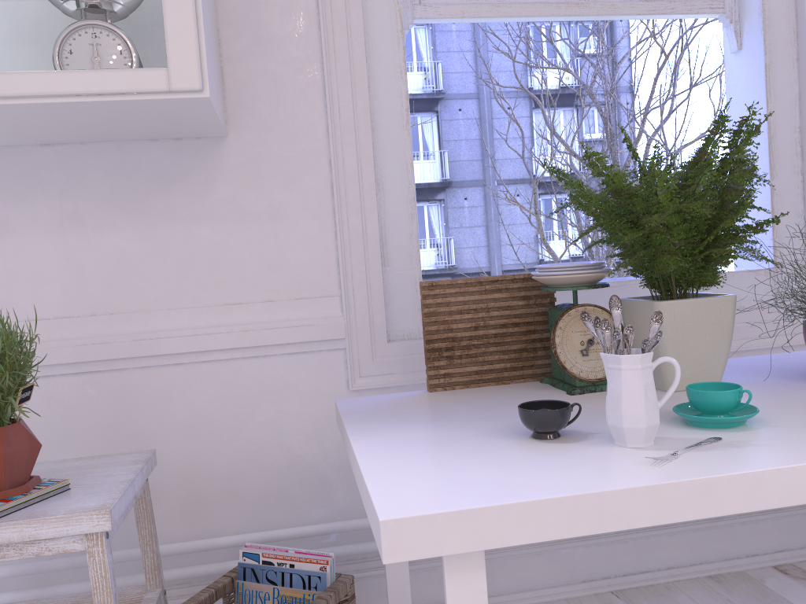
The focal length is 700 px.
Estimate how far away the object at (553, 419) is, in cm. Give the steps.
Edge pixels: (518, 411), (581, 411)
True span ≈ 9.6 cm
Span in the image = 581 − 518 = 63 px
Distance = focal length × true span ÷ span in the image = 700 × 9.6 ÷ 63 = 106.7 cm
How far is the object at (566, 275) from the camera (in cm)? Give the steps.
Edge pixels: (531, 276), (609, 272)
True span ≈ 16.0 cm
Span in the image = √((609 − 531)² + (276 − 272)²) = 78 px
Distance = focal length × true span ÷ span in the image = 700 × 16.0 ÷ 78 = 143.6 cm
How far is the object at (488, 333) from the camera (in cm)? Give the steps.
Edge pixels: (422, 332), (549, 332)
True span ≈ 27.4 cm
Span in the image = 549 − 422 = 127 px
Distance = focal length × true span ÷ span in the image = 700 × 27.4 ÷ 127 = 151.0 cm
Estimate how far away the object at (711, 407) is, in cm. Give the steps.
Edge pixels: (673, 409), (758, 410)
True span ≈ 13.1 cm
Span in the image = √((758 − 673)² + (410 − 409)²) = 85 px
Distance = focal length × true span ÷ span in the image = 700 × 13.1 ÷ 85 = 107.9 cm
